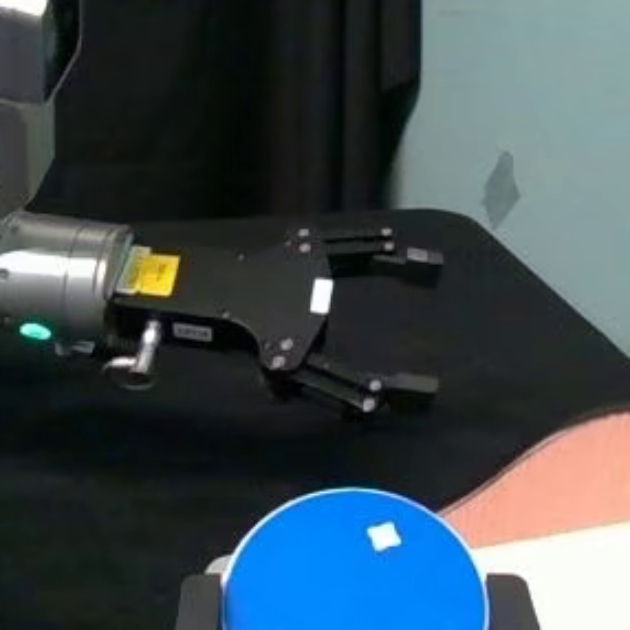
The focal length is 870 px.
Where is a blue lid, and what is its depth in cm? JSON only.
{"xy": [355, 593], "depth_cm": 14.8}
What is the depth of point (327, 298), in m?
0.39
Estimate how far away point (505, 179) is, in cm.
80.8
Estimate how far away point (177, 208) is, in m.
1.02
